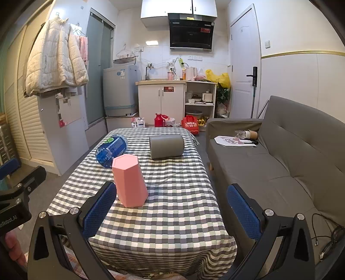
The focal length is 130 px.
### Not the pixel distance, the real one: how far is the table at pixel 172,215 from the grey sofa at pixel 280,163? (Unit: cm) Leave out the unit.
89.9

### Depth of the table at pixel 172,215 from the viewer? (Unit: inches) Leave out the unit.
8.9

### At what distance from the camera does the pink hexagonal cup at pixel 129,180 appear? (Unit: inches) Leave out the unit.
8.5

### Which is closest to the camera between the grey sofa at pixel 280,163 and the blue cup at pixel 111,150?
blue cup

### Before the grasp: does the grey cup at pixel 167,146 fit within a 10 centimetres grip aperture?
Yes.

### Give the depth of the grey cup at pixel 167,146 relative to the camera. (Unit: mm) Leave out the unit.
388

